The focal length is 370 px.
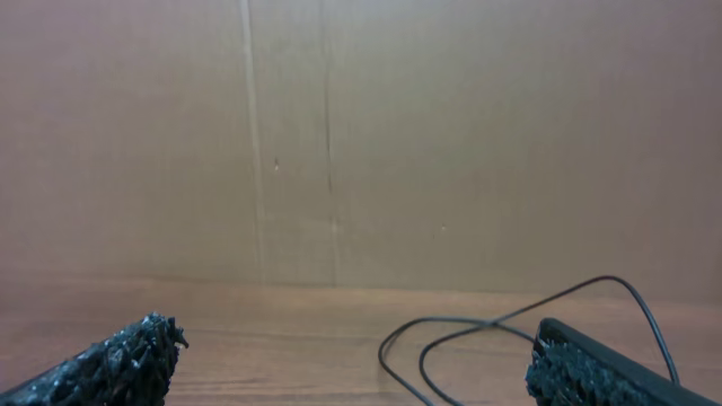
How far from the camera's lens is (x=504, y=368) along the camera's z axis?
43.7cm

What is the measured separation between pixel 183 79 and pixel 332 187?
0.334 metres

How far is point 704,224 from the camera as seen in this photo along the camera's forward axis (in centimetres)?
54.7

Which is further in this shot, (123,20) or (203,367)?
(123,20)

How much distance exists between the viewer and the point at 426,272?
643mm

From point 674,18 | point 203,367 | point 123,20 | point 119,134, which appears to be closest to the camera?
point 203,367

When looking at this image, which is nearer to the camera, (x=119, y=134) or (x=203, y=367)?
(x=203, y=367)

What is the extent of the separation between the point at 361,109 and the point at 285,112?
133 mm

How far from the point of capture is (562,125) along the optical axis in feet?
1.826

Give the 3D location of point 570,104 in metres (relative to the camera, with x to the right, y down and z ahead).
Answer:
(0.321, -0.147, 0.549)

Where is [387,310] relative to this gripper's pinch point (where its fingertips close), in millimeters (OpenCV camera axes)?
(48, 140, 489)

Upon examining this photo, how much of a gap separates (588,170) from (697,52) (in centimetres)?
20.6

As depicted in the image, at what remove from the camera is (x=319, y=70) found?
608 mm

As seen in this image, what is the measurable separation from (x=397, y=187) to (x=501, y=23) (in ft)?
0.971

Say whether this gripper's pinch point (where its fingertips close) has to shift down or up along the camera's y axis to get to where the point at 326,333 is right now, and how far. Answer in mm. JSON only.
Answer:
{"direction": "down", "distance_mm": 157}

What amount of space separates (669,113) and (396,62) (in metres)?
0.407

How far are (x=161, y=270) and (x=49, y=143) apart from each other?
1.132ft

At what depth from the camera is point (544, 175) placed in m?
0.576

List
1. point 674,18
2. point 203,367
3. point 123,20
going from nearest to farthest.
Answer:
1. point 203,367
2. point 674,18
3. point 123,20

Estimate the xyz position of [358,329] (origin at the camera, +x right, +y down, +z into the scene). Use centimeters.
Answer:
(0.1, 18.8, 53.4)

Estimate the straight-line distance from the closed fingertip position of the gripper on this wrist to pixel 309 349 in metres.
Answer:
0.437

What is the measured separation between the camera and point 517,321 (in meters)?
0.533

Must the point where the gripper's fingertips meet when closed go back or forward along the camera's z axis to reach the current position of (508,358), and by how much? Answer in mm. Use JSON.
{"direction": "forward", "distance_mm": 360}

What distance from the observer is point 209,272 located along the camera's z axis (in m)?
0.727

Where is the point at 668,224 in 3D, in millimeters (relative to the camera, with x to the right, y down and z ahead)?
(477, 36, 556)

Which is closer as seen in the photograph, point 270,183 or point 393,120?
point 393,120

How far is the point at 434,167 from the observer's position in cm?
60.6
